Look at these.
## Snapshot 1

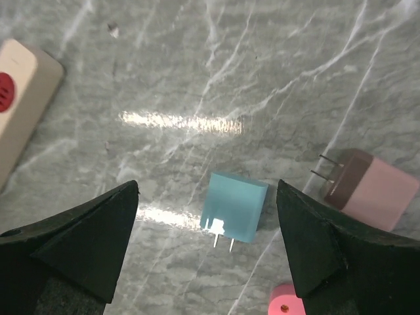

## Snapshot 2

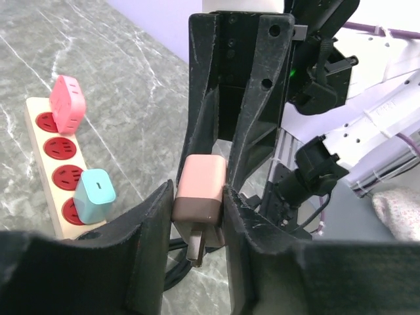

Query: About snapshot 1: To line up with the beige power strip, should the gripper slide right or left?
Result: left
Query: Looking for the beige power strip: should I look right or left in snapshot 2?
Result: left
